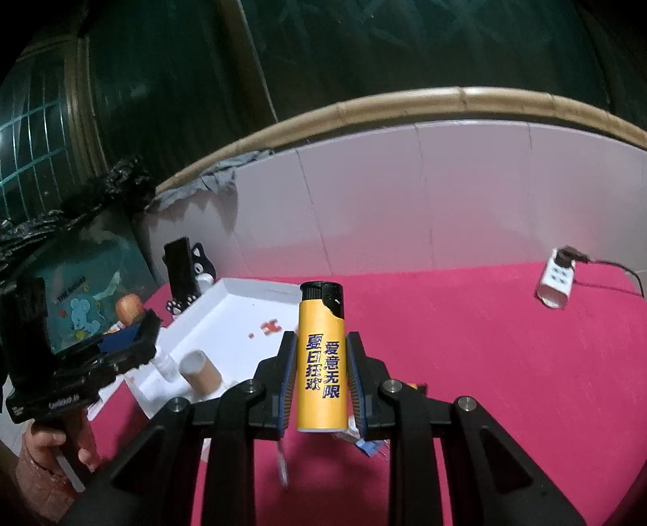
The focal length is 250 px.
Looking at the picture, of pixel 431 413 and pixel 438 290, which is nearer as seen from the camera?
pixel 431 413

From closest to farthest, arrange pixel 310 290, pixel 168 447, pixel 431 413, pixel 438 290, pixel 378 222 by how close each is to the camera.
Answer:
1. pixel 168 447
2. pixel 431 413
3. pixel 310 290
4. pixel 438 290
5. pixel 378 222

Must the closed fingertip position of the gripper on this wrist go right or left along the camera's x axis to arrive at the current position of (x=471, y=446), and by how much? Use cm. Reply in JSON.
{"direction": "right", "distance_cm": 4.0}

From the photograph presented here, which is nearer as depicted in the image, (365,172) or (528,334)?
(528,334)

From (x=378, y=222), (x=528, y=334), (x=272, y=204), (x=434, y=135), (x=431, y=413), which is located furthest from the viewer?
(x=272, y=204)

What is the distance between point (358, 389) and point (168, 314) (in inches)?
22.97

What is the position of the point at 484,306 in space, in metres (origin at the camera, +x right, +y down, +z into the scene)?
(0.236, 0.049, 0.302)

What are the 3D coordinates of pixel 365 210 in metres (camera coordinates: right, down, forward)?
(0.075, -0.104, 0.401)

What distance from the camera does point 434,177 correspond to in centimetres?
33.4

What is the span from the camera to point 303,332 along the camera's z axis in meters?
0.118

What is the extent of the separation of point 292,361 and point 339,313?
0.125 ft

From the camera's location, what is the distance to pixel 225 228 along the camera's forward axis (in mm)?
515

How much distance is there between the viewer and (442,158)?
1.029 ft

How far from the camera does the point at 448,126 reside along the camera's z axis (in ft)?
0.932

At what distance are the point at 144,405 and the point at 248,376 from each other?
0.180 m

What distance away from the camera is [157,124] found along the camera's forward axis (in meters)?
0.533

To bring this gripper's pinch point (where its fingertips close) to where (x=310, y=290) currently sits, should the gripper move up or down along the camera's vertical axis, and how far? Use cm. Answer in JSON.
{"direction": "up", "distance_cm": 2.7}

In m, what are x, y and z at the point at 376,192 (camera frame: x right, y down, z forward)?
(0.090, -0.129, 0.379)

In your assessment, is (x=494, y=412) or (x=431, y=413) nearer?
(x=431, y=413)

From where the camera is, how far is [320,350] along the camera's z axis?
0.110 metres

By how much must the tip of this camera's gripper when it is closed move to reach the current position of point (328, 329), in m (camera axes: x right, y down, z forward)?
(0.003, -0.010, -0.013)

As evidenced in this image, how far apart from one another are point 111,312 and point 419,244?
2.488 ft

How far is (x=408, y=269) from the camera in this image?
42.9cm

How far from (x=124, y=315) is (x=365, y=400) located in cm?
64.4

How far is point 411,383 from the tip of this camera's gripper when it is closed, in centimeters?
18.0

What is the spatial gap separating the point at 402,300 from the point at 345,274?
0.460 feet

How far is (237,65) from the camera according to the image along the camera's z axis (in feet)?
1.299
